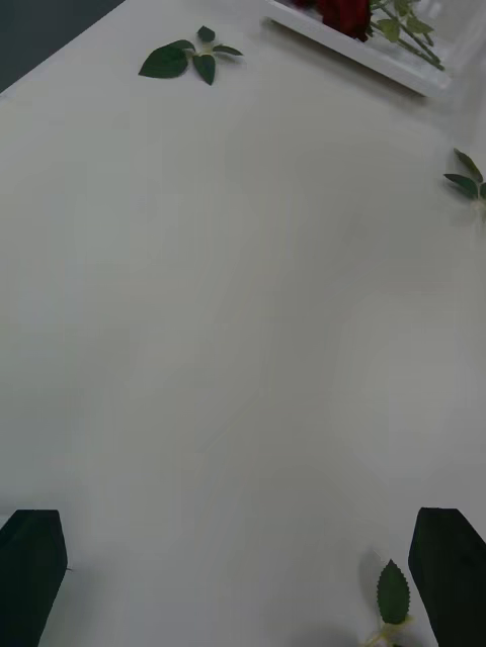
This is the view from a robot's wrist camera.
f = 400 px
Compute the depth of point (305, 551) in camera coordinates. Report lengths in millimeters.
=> ~336 millimeters.
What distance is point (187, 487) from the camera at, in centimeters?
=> ~33.8 centimeters.
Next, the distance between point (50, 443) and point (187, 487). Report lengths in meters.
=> ~0.121 meters.
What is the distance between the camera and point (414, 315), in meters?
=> ~0.464 meters.
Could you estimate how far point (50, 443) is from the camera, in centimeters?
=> ~33.0 centimeters.
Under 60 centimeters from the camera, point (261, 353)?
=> Yep.
